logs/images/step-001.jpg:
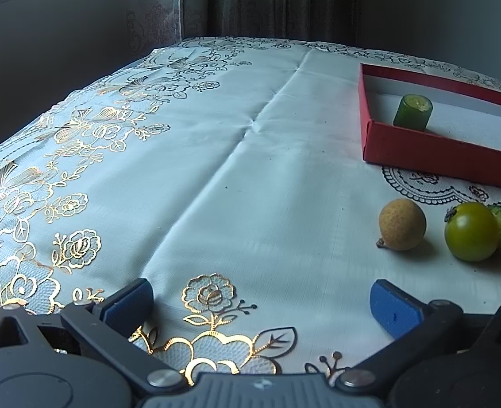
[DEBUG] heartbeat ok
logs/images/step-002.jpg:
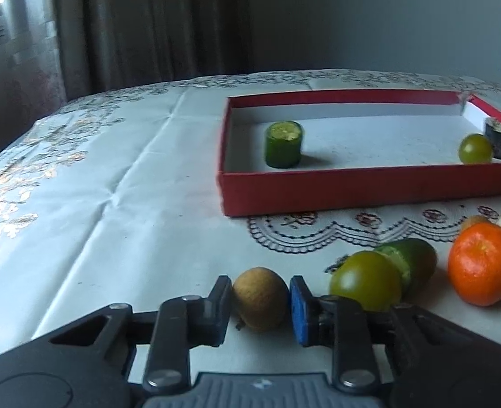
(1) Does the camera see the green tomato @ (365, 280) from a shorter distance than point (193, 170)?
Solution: yes
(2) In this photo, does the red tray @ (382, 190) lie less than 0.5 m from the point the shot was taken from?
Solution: yes
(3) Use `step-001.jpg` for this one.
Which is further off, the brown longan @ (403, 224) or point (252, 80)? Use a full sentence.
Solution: Of the two, the brown longan @ (403, 224) and point (252, 80), the farther is point (252, 80).
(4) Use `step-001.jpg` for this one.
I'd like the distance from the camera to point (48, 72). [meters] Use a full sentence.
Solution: Point (48, 72) is at a depth of 0.640 m.
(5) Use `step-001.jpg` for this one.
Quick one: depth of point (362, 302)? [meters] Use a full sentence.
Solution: The z-distance from the camera to point (362, 302) is 0.146 m.
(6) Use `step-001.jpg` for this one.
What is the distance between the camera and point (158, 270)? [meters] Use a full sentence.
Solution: The camera is separated from point (158, 270) by 0.164 m.
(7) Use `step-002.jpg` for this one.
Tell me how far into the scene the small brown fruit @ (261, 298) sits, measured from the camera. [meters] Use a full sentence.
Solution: The distance between the lens and the small brown fruit @ (261, 298) is 0.134 m.
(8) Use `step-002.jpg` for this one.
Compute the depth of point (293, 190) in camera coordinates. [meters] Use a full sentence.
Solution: Point (293, 190) appears at a camera distance of 0.215 m.
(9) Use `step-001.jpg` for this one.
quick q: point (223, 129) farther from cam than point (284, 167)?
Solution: yes
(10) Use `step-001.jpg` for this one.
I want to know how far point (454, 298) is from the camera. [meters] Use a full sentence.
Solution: Point (454, 298) has a depth from the camera of 0.142 m.
